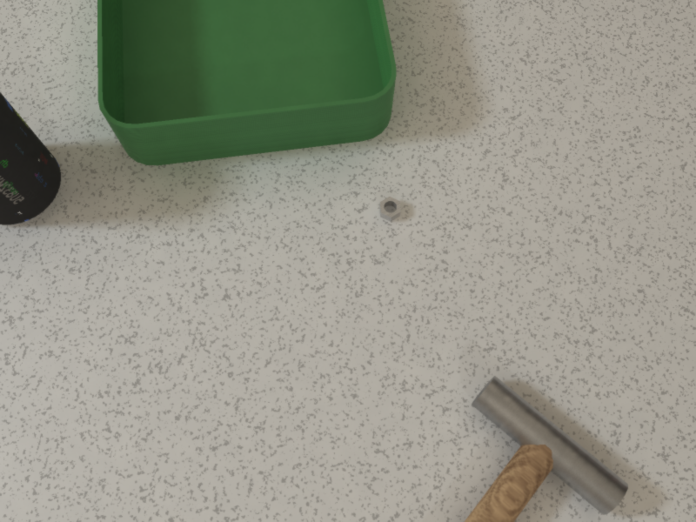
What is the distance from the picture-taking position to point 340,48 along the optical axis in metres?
0.571

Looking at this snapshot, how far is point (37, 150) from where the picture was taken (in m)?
0.481

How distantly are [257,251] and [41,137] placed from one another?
8.37 inches

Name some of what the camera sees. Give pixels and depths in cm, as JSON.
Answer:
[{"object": "nut", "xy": [391, 203], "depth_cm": 51.6}, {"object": "hammer", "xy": [538, 459], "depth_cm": 42.7}]

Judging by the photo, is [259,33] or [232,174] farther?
[259,33]

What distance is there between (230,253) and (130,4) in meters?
0.265

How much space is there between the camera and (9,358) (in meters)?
0.474

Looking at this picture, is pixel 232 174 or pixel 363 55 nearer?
pixel 232 174

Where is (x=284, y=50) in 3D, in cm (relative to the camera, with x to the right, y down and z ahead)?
(-5.7, -18.7, 57.0)

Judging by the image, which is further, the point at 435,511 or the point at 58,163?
the point at 58,163

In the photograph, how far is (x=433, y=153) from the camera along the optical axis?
53.8 cm

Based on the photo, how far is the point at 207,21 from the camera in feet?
1.905

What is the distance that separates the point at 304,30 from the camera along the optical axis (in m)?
0.578

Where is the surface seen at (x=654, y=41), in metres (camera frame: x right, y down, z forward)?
(0.277, -0.199, 0.581)

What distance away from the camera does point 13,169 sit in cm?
45.7

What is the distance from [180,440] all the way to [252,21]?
368mm

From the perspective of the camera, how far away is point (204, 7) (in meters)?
0.586

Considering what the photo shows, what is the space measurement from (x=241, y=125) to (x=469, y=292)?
8.57 inches
